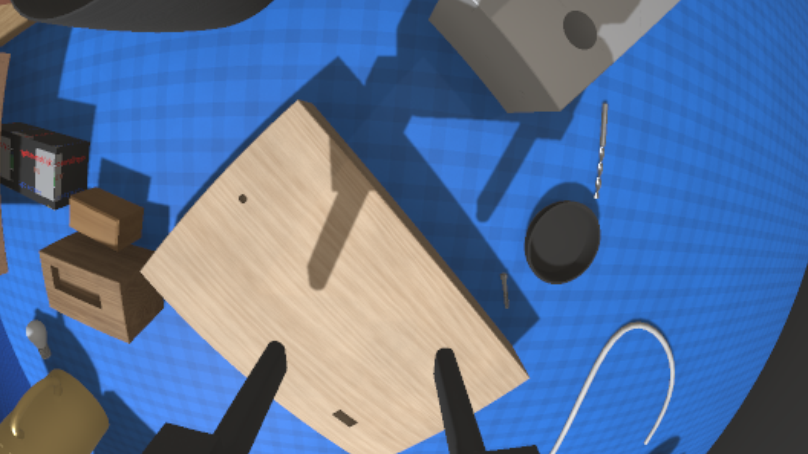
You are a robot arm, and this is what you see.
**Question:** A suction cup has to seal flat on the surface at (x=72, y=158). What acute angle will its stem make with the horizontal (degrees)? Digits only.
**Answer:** 0

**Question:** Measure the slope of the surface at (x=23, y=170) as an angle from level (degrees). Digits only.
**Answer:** 0

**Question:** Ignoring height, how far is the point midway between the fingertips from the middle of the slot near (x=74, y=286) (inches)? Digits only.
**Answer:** 7.4

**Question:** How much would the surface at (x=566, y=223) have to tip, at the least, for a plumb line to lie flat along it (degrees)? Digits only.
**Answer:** 90

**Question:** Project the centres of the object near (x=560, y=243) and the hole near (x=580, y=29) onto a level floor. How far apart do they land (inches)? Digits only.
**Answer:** 4.6

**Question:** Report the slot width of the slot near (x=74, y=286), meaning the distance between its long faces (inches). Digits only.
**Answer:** 0.7

